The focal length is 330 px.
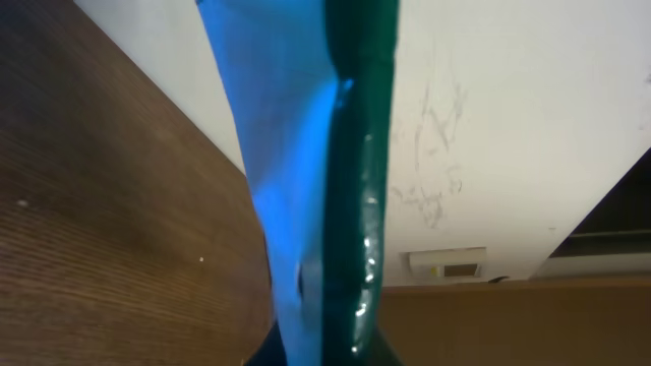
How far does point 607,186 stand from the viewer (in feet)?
1.115

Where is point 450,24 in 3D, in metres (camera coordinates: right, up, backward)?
(0.075, 0.092, -0.192)

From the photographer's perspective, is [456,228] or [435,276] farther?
[435,276]

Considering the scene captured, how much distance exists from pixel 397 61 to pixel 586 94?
0.142m

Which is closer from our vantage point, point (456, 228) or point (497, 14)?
point (497, 14)

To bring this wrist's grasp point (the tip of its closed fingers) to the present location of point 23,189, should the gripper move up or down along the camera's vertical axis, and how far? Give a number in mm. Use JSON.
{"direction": "up", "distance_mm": 31}

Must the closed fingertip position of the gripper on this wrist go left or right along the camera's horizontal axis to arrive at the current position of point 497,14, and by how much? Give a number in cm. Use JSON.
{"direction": "right", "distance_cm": 10.0}

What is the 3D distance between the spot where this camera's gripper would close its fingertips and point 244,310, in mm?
253

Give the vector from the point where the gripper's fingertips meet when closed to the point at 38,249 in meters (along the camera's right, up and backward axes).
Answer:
(-0.133, 0.003, -0.059)

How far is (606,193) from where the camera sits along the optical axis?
352mm

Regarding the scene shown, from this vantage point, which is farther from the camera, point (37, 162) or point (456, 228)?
point (456, 228)

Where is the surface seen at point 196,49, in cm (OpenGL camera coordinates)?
(-8.1, 8.5, -21.1)

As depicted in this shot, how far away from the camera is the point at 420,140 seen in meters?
0.284

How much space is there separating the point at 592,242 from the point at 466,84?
0.407 m

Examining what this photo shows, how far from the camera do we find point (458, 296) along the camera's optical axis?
691 millimetres

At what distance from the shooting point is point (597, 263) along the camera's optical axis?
55.1 centimetres

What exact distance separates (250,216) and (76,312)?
0.200m

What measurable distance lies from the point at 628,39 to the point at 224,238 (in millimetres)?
324

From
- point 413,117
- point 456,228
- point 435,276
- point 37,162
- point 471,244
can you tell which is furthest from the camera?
point 435,276

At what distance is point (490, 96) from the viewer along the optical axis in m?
0.237

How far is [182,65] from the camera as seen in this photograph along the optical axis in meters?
0.223

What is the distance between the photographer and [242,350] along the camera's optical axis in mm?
306

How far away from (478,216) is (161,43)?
0.381m

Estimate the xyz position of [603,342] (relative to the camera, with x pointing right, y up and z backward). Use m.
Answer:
(0.501, -0.286, -0.583)

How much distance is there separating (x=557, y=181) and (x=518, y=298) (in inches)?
16.66

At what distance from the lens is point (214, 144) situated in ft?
1.007

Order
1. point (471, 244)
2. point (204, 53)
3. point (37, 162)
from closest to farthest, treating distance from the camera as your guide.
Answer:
point (37, 162)
point (204, 53)
point (471, 244)
